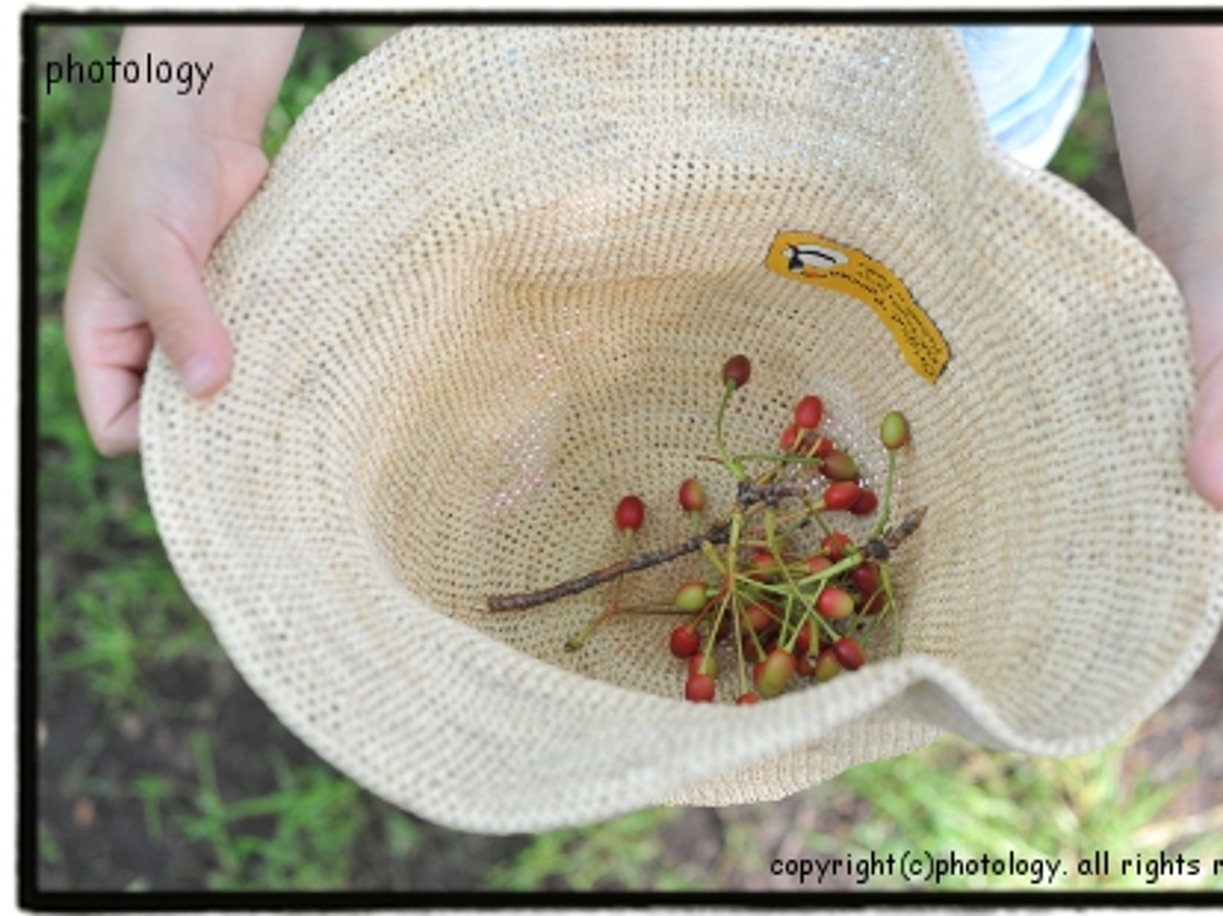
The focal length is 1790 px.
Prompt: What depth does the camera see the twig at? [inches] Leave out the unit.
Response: 22.3

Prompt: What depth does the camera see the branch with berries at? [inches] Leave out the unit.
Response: 21.7

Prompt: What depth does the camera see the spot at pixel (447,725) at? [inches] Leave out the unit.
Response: 18.0

